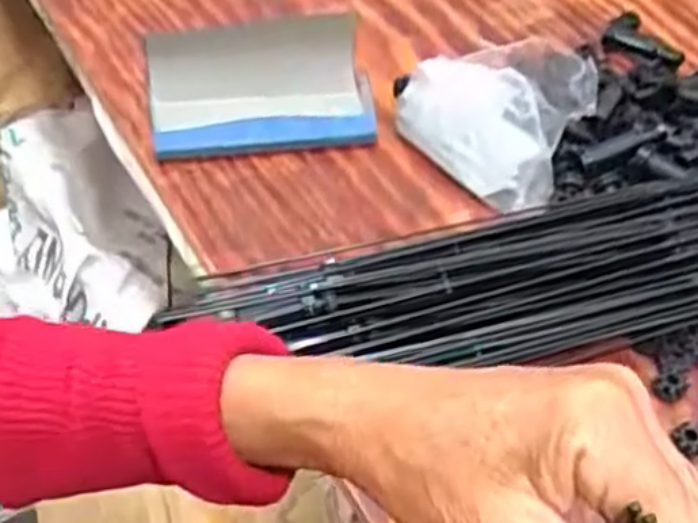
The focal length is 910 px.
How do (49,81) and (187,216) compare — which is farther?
(49,81)

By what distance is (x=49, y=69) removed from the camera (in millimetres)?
1216

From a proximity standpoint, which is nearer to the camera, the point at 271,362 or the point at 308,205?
the point at 271,362

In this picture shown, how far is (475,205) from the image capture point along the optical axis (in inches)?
25.46

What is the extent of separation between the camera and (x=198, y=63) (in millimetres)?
681

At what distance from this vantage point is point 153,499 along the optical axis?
3.006ft

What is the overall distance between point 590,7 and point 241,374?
641mm

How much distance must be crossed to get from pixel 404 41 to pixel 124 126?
9.94 inches

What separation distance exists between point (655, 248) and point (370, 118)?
226mm

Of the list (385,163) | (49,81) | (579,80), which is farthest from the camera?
(49,81)

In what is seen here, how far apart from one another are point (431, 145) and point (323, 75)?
10.5 cm

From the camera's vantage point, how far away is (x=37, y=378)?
325 mm

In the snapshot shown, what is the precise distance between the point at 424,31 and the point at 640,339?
356 millimetres

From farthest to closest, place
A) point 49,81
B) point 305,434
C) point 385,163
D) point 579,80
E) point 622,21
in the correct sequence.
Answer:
point 49,81 → point 622,21 → point 385,163 → point 579,80 → point 305,434

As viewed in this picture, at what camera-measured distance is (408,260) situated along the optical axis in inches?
22.11

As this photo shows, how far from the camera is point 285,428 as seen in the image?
291 millimetres

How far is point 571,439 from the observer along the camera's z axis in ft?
0.824

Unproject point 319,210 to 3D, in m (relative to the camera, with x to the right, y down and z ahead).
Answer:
(-0.021, -0.035, 0.639)

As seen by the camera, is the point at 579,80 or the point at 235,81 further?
the point at 235,81

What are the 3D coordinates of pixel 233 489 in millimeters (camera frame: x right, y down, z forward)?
(-41, 82, 323)

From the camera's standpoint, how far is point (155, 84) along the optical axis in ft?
2.266

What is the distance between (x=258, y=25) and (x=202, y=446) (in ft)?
1.442

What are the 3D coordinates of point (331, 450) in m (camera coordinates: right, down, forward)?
(-0.006, 0.060, 0.286)
